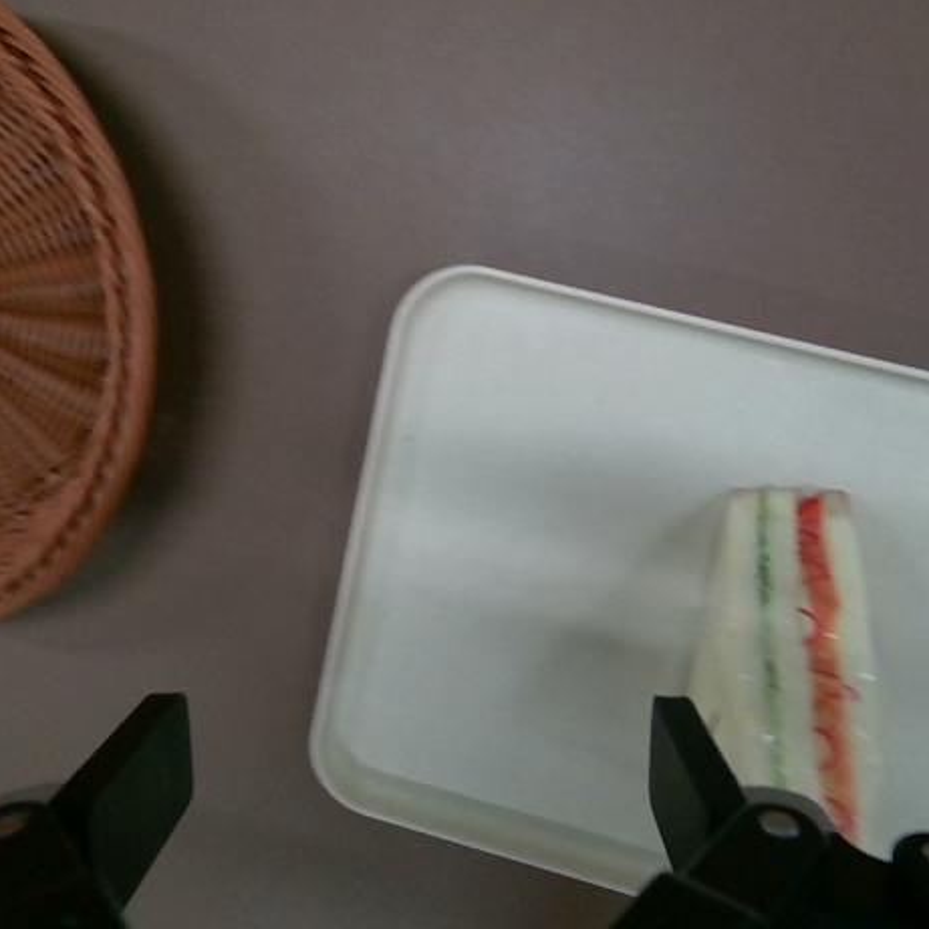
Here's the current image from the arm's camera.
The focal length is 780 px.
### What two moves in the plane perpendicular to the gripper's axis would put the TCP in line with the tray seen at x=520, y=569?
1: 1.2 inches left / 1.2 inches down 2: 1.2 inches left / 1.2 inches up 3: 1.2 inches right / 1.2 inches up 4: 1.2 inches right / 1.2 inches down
4: 1.2 inches right / 1.2 inches down

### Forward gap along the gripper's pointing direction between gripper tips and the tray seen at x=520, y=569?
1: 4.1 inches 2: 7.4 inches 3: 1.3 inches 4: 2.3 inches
2: 7.4 inches

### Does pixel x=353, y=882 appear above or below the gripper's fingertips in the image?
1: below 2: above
1: below

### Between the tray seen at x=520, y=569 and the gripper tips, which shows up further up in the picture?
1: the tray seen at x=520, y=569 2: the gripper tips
1: the tray seen at x=520, y=569

